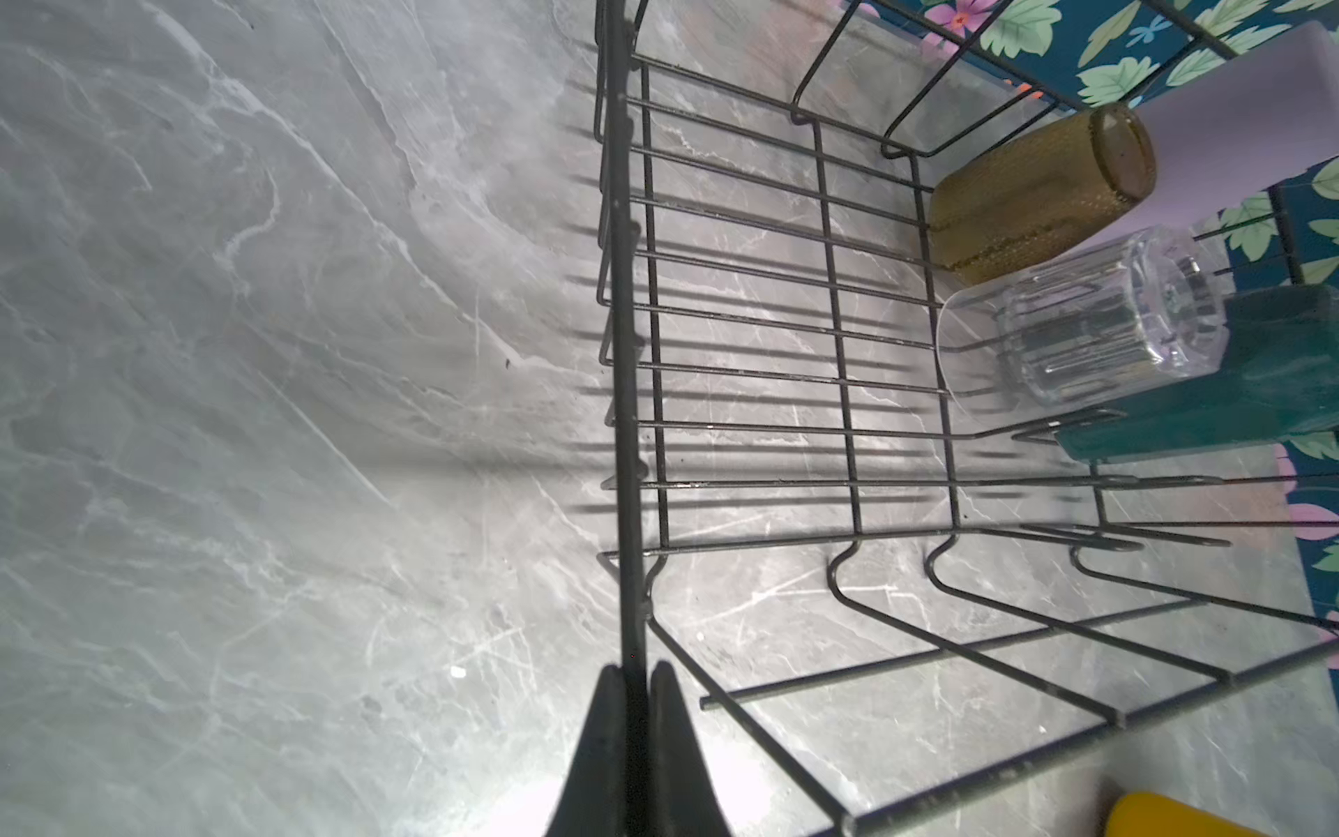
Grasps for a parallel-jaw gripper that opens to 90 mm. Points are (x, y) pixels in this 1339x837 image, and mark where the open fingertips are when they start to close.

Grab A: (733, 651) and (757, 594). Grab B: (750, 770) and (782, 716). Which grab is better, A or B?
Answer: B

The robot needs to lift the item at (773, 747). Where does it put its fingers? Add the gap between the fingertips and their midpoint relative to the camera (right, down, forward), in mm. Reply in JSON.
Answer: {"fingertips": [[750, 776], [782, 713]], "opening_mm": 30, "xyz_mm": [59, 144, 224]}

